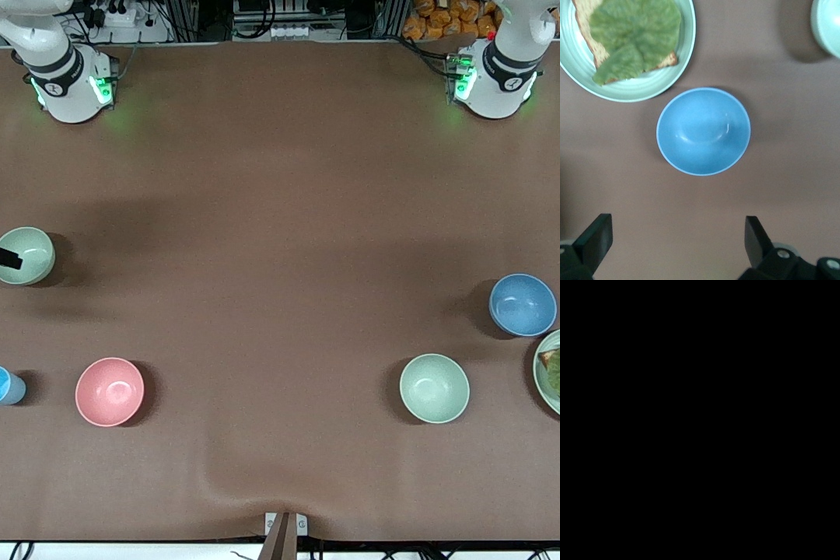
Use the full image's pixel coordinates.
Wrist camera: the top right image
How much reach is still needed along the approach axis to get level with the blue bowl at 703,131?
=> ~0.214 meters.
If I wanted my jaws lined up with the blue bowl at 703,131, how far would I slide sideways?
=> Right 0.027 meters.
